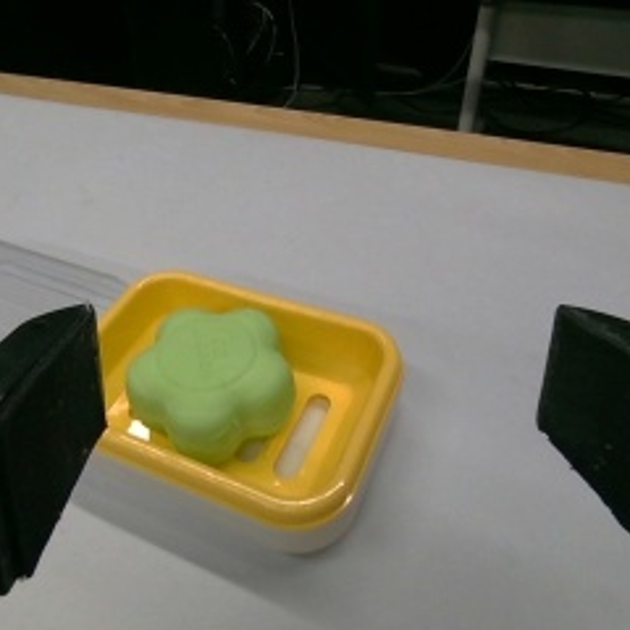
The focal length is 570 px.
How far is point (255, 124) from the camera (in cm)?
46.8
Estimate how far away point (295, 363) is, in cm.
25.4
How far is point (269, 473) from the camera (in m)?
0.220
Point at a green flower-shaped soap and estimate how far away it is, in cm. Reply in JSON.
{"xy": [208, 381], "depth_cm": 20.7}
